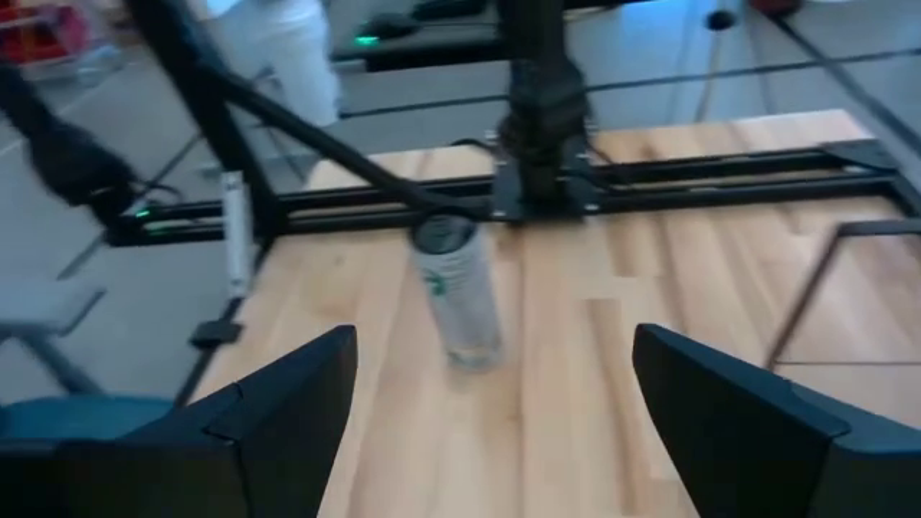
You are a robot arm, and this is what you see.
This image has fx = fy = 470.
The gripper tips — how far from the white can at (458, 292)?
The white can at (458, 292) is 24.8cm away.

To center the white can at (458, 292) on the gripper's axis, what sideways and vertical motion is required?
The gripper should go 0.9cm to the left and 9.2cm down.

